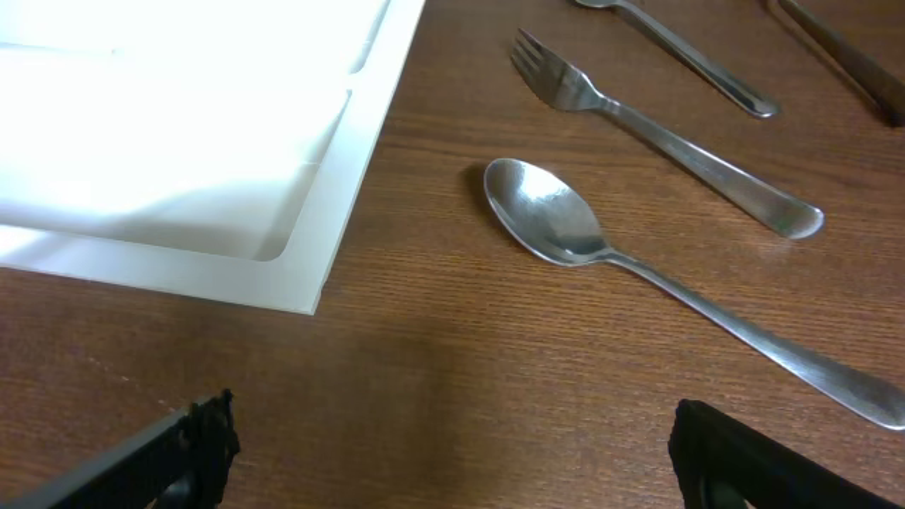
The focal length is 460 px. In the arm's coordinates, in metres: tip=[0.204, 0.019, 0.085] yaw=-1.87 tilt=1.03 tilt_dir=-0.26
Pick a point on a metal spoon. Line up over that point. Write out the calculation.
Metal spoon: pixel (755, 103)
Where the gripper would land: (466, 484)
Error right in the picture ≈ 0.172 m
Error up in the picture ≈ 0.198 m
Picture right, in the arm's axes = (cos(yaw), sin(yaw)) = (cos(-1.87), sin(-1.87)) = (-0.295, -0.956)
Picture up, in the arm's axes = (-sin(yaw), cos(yaw)) = (0.956, -0.295)
Move = error right · picture right + error up · picture up = 0.172 · (-0.295, -0.956) + 0.198 · (0.956, -0.295) = (0.139, -0.223) m
New position = tip + move = (0.204, 0.019) + (0.139, -0.223) = (0.343, -0.204) m
Length of the move = √(0.139² + (-0.223)²) = 0.263 m
Lined up already (within 0.02 m)? 0.263 ≥ 0.02, so no
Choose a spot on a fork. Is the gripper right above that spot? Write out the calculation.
Fork: pixel (557, 82)
Where the gripper would land: (466, 484)
Error right in the picture ≈ 0.059 m
Error up in the picture ≈ 0.211 m
Picture right, in the arm's axes = (cos(yaw), sin(yaw)) = (cos(-1.87), sin(-1.87)) = (-0.295, -0.956)
Picture up, in the arm's axes = (-sin(yaw), cos(yaw)) = (0.956, -0.295)
Move = error right · picture right + error up · picture up = 0.059 · (-0.295, -0.956) + 0.211 · (0.956, -0.295) = (0.184, -0.119) m
New position = tip + move = (0.204, 0.019) + (0.184, -0.119) = (0.388, -0.100) m
Length of the move = √(0.184² + (-0.119)²) = 0.219 m
Lined up (within 0.02 m)? 0.219 ≥ 0.02, so no
